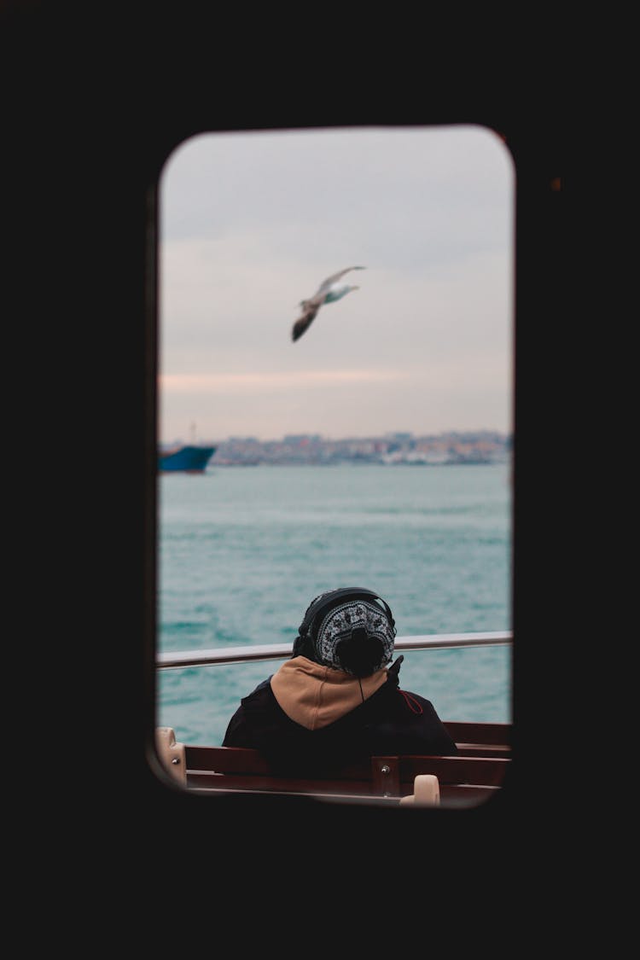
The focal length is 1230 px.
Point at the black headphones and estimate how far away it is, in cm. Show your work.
Pixel: (324, 608)
Opposite edges: (293, 640), (373, 590)
Apparent size = √((373 - 293)² + (640 - 590)²) = 94 px
True size ≈ 19.6 cm
Distance from the camera = focal length · true size / apparent size = 1230 · 19.6 / 94 = 256.5 cm
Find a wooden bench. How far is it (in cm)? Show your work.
Pixel: (357, 775)
Opposite edges: (168, 769), (505, 772)
Apparent size = √((505 - 168)² + (772 - 769)²) = 337 px
True size ≈ 68.9 cm
Distance from the camera = focal length · true size / apparent size = 1230 · 68.9 / 337 = 251.5 cm
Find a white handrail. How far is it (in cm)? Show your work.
Pixel: (288, 648)
Opposite edges: (155, 660), (513, 637)
Apparent size = √((513 - 155)² + (660 - 637)²) = 359 px
True size ≈ 85.9 cm
Distance from the camera = focal length · true size / apparent size = 1230 · 85.9 / 359 = 294.3 cm
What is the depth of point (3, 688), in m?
1.926
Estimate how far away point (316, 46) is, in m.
1.866
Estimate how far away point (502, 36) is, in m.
1.837
